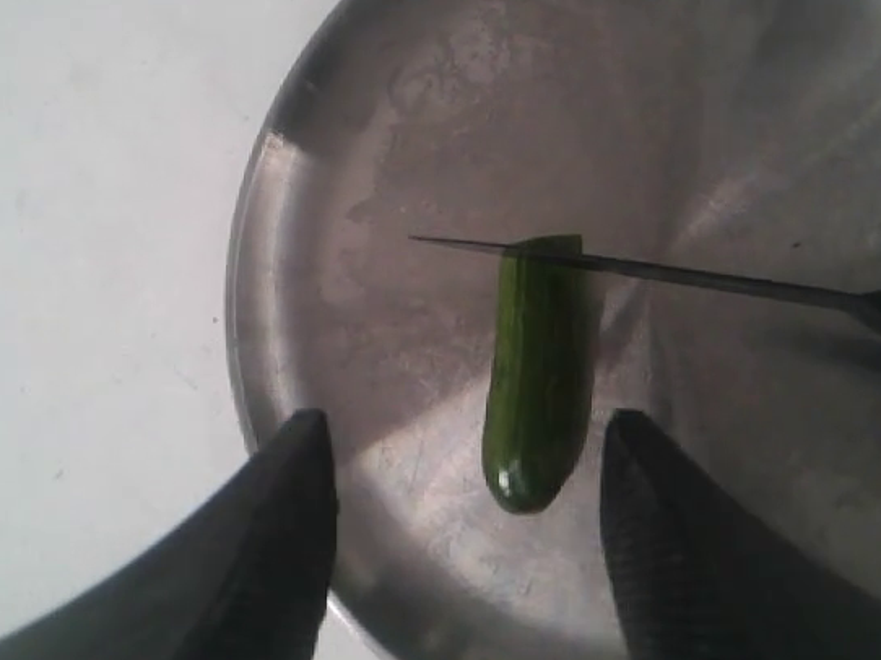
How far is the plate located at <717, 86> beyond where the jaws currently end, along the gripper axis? Approx. 14.5 cm
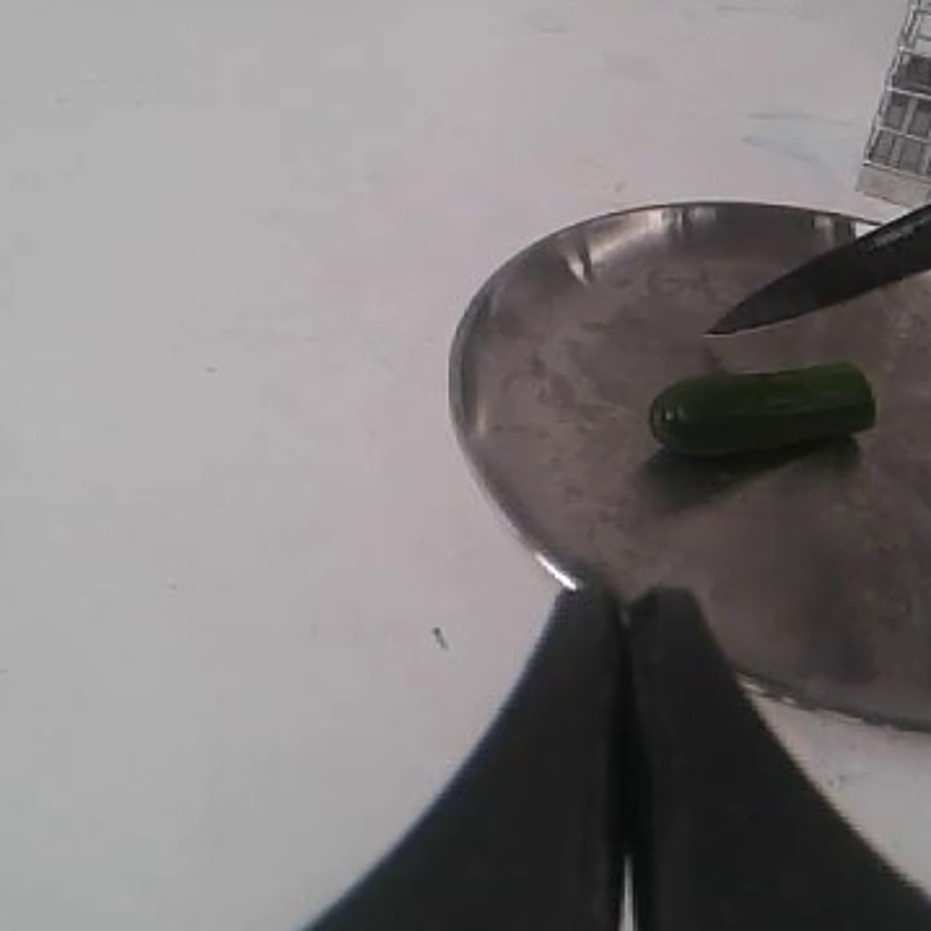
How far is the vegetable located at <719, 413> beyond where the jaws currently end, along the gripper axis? Approx. 26.0 cm
